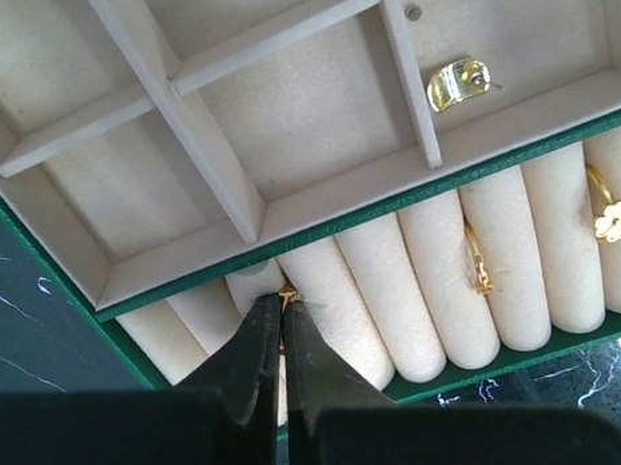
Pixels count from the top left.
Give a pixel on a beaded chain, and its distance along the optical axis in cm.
I can't see the beaded chain here.
Determine whether point (200, 136) is located at a distance greater than 20 cm from the camera. Reply YES or NO.
NO
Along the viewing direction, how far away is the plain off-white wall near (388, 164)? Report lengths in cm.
I can't spot any plain off-white wall.
Can the camera see the tray right now? Reply YES or NO.
YES
